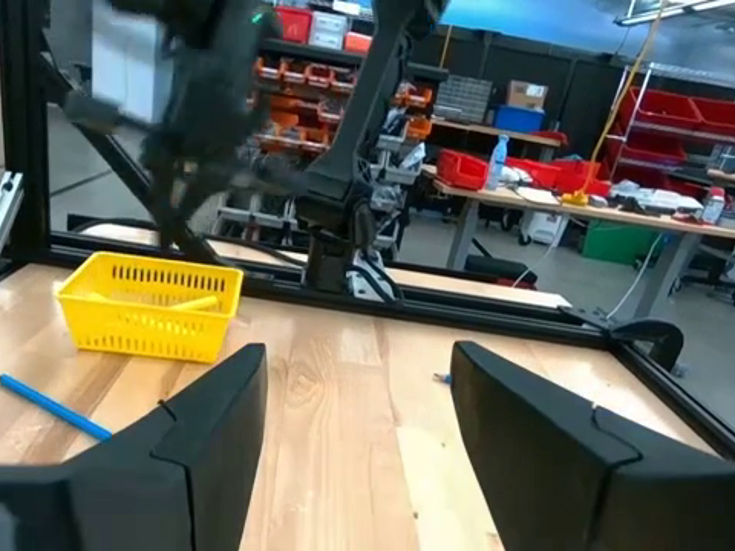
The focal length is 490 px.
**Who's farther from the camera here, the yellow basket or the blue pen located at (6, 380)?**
the yellow basket

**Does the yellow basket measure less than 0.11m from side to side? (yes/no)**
no

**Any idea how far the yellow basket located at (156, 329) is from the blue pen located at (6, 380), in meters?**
0.119m

